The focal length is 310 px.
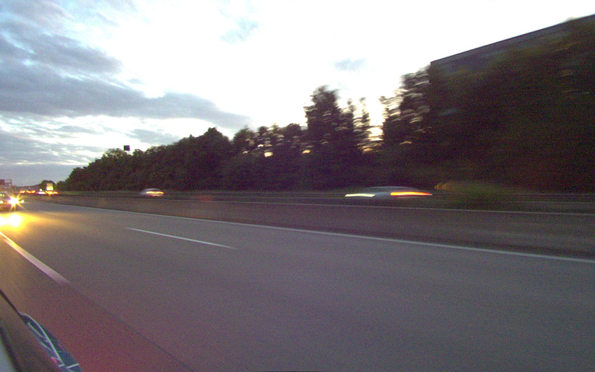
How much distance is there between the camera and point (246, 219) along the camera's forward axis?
1364 cm

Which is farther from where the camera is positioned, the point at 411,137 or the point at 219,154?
the point at 219,154

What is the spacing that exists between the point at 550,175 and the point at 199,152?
53039mm

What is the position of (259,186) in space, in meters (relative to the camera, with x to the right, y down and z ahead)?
(-5.40, 0.21, 49.50)

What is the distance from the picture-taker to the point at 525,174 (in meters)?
26.4

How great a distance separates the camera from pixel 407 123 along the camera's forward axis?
133ft

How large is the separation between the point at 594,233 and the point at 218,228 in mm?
10659

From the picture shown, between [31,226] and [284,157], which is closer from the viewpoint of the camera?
[31,226]

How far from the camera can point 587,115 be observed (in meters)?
23.5

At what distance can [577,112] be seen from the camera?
942 inches

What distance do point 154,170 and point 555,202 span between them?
82598mm

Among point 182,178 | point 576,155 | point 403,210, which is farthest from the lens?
point 182,178

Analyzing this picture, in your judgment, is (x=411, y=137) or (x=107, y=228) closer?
(x=107, y=228)

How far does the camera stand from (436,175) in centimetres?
3262

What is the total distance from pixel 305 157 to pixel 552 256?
3890cm

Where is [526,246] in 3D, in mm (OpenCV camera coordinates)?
(5364, 1367, 7107)

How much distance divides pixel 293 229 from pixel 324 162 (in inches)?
1248

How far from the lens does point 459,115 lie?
3415cm

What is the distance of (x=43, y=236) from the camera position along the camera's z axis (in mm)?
10601

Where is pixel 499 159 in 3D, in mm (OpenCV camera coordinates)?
(19663, -2370, 29498)

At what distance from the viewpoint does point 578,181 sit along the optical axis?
24157 mm

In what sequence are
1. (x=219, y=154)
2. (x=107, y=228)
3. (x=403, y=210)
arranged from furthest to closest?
(x=219, y=154)
(x=107, y=228)
(x=403, y=210)

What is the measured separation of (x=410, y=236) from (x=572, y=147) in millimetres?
23887
